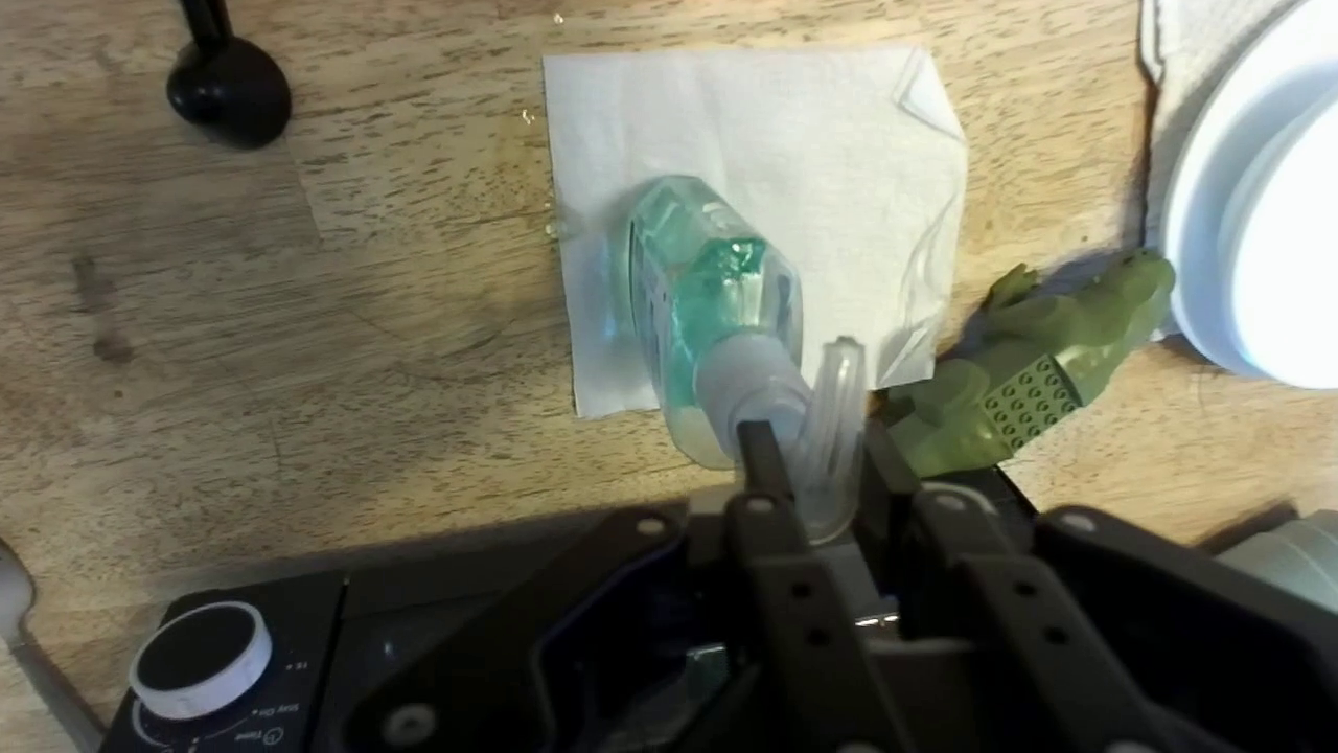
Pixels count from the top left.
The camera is 30 cm above the counter.
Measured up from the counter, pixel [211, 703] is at 9 cm.
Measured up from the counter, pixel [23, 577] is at 0 cm.
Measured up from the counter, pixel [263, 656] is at 7 cm.
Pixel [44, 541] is 0 cm above the counter.
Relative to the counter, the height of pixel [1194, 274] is 3 cm.
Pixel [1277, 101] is 2 cm above the counter.
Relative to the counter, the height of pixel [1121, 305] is 5 cm.
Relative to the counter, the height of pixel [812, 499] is 17 cm.
